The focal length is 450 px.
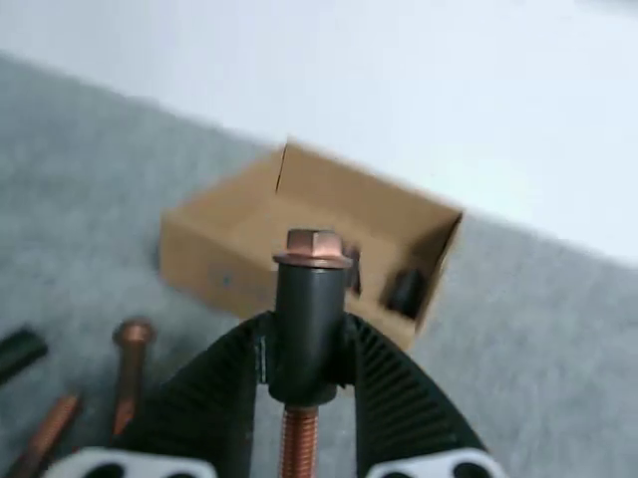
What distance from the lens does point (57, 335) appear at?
8.95 inches

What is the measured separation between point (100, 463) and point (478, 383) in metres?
0.235

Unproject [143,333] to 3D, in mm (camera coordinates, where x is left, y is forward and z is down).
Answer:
(94, 226, 47)

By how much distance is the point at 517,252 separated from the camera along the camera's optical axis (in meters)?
0.401

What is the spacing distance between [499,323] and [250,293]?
7.05 inches

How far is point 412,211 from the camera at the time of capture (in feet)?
1.133

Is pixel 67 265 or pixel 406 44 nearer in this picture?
pixel 67 265

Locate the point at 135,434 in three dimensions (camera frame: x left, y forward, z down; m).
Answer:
(0.033, 0.076, 0.033)

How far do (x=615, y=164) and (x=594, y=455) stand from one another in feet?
0.830

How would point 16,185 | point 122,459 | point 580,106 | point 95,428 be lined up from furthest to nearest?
point 580,106
point 16,185
point 95,428
point 122,459

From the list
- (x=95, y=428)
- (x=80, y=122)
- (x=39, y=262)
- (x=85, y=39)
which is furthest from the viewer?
(x=85, y=39)

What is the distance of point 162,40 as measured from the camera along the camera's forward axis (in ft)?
1.488

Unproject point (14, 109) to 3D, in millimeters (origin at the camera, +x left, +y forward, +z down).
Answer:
(290, 411, -120)

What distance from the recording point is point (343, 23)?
394 millimetres

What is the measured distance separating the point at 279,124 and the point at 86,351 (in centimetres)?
30.1

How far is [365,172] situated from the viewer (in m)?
0.346

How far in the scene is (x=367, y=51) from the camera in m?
0.400

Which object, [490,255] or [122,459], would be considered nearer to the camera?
[122,459]

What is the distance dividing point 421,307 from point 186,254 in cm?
14.1

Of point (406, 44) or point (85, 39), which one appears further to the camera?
point (85, 39)

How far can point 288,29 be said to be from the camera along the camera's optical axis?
0.411 meters

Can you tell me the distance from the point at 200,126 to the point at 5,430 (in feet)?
1.132

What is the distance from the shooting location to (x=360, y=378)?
0.324ft
